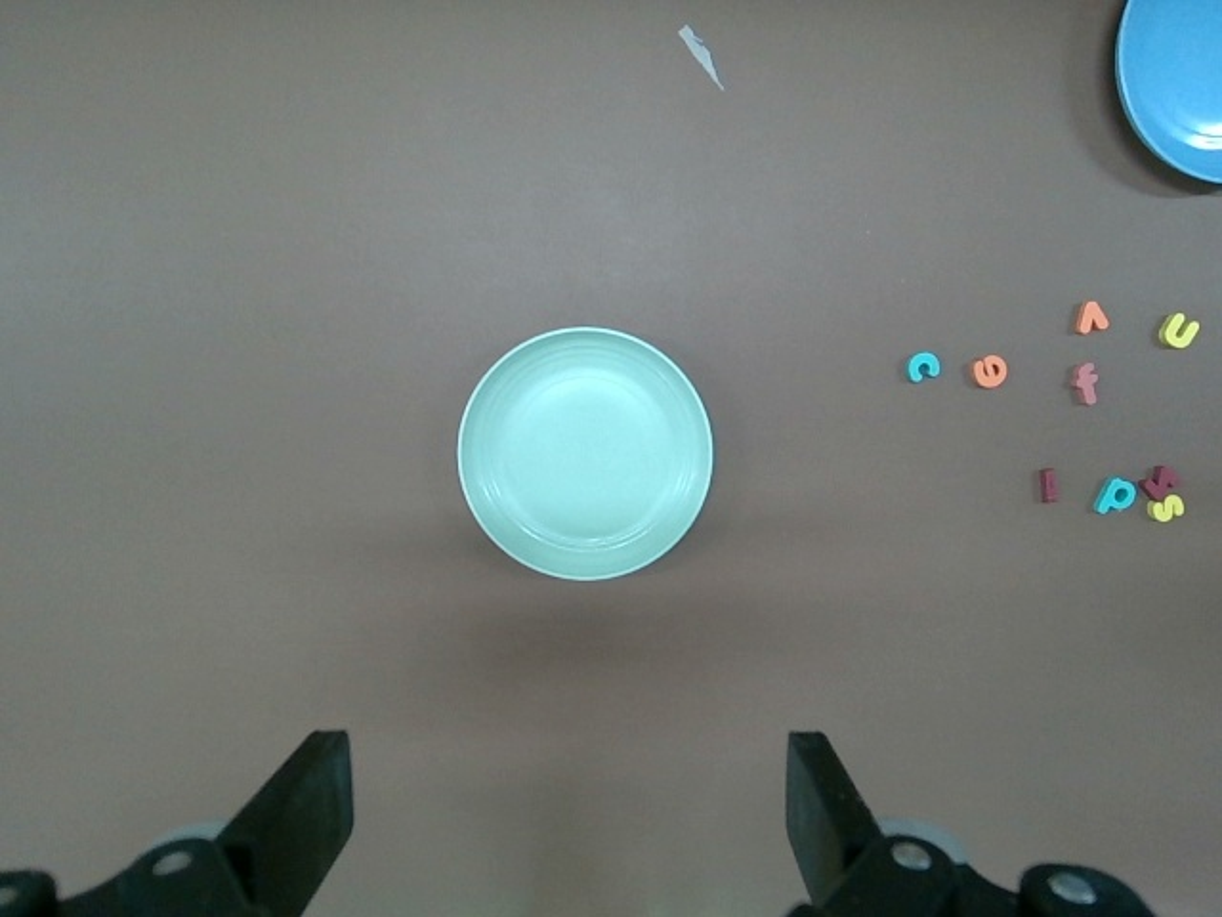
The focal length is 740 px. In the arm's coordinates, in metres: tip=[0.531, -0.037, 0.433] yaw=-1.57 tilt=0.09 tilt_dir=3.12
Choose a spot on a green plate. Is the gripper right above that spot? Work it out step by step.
Green plate: pixel (583, 453)
Where the gripper would land: (604, 447)
Gap right in the picture ≈ -0.017 m
Gap up in the picture ≈ -0.004 m
Picture right, in the arm's axes = (cos(yaw), sin(yaw)) = (cos(-1.57), sin(-1.57)) = (0.001, -1.000)
Picture up, in the arm's axes = (-sin(yaw), cos(yaw)) = (1.000, 0.001)
Move = gap right * picture right + gap up * picture up = -0.017 * (0.001, -1.000) + (-0.004) * (1.000, 0.001) = (-0.004, 0.017) m
Target = tip + move = (0.531, -0.037) + (-0.004, 0.017) = (0.527, -0.020) m
Length of the move = sqrt((-0.004)^2 + 0.017^2) = 0.017 m
Lined up (within 0.02 m)? 0.017 < 0.02, so yes
